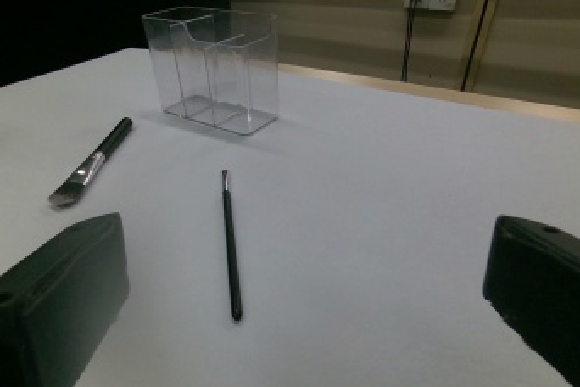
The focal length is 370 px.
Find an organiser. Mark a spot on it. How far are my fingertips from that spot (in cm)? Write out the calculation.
Where the fingertips would meet: at (299, 222), depth ≈ 11.2 cm
Organiser: at (212, 44), depth ≈ 32.0 cm
Ahead = object depth - fingertip depth = 32.0 - 11.2 = 20.8 cm
Right of the fingertips ≈ -5.9 cm
Down from the fingertips ≈ -14.3 cm
Total distance = √(ahead² + right² + down²) = √(20.8² + (-5.9)² + (-14.3)²) = 25.9 cm
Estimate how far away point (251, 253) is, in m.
0.230
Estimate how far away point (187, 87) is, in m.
0.369
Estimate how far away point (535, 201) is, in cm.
26.1
